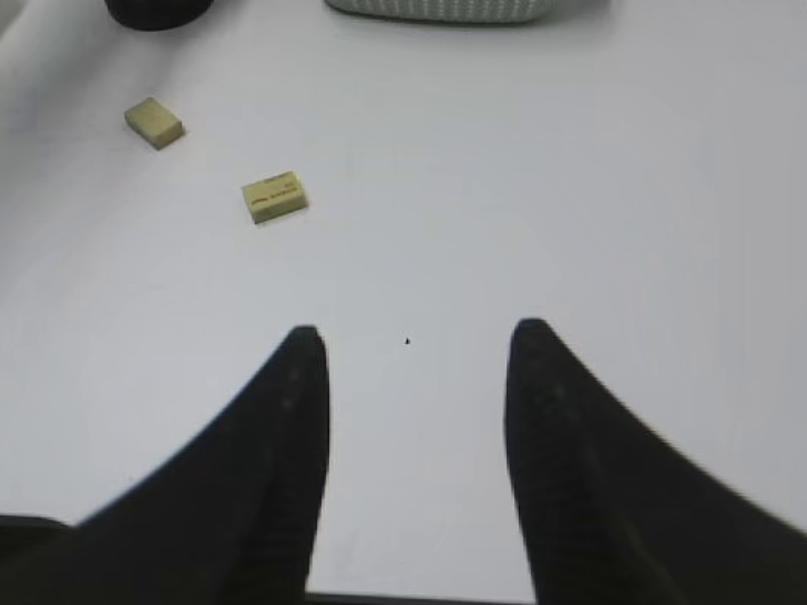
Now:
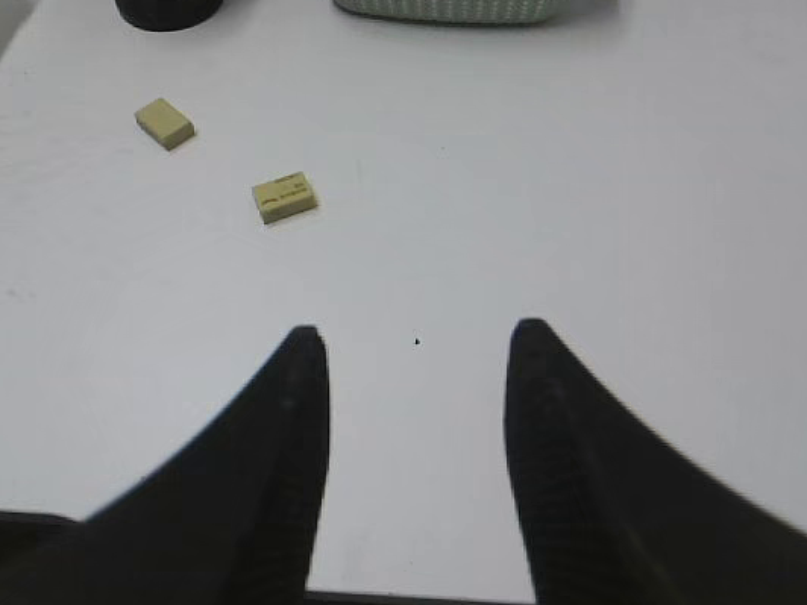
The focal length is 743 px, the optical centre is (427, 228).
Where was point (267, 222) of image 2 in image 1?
[257, 222]
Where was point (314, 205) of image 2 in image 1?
[305, 205]
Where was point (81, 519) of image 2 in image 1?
[74, 522]
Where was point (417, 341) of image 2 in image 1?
[408, 341]
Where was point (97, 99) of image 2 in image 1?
[87, 98]
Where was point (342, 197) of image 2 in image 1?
[333, 197]
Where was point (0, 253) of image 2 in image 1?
out of view
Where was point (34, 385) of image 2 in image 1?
[23, 387]
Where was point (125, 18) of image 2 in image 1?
[114, 18]
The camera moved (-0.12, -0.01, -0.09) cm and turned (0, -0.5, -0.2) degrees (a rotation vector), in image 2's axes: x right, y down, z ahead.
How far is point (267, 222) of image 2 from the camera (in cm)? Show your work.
In image 1: (257, 222)
Lens distortion: small
Corrected for the turn = (257, 222) rotated by (0, 0.5, 0.2) degrees = (264, 221)
Shift in x = 264 - 267 = -3 px, too small to triangulate
Estimated depth ≈ 41.9 cm
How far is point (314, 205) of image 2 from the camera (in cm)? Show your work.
In image 1: (305, 205)
Lens distortion: small
Corrected for the turn = (305, 205) rotated by (0, 0.5, 0.2) degrees = (312, 205)
Shift in x = 312 - 314 = -2 px, too small to triangulate
Estimated depth ≈ 42.6 cm
